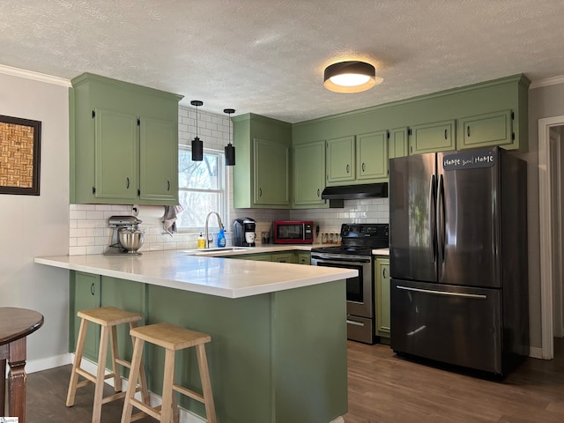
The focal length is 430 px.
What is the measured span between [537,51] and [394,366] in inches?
102

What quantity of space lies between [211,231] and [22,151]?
2048 millimetres

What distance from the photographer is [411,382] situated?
3.19m

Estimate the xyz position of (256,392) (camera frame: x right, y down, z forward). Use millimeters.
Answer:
(-126, 876, 2100)

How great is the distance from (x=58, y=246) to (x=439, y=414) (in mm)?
3133

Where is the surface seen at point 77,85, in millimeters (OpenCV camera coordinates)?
(-1722, -1063, 3648)

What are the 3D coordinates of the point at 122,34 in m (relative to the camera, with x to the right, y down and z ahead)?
(-1.02, -1.12, 2.76)

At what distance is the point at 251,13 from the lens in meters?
2.49

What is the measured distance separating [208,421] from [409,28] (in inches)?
98.7

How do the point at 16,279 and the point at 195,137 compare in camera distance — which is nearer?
the point at 16,279

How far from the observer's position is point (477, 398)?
288cm

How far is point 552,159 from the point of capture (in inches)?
170

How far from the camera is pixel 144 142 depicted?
12.8 feet

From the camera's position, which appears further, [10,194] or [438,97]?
[438,97]

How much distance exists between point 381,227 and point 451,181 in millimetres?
1406

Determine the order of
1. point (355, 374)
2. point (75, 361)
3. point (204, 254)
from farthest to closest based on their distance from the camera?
1. point (204, 254)
2. point (355, 374)
3. point (75, 361)

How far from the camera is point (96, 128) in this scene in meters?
3.57

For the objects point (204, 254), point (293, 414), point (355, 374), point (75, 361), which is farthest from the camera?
point (204, 254)

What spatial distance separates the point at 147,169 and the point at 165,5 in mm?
1800

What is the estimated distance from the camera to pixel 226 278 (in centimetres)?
208

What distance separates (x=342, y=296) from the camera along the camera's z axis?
243 cm

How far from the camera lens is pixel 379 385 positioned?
3.12 m

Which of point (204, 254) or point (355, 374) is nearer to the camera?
point (355, 374)
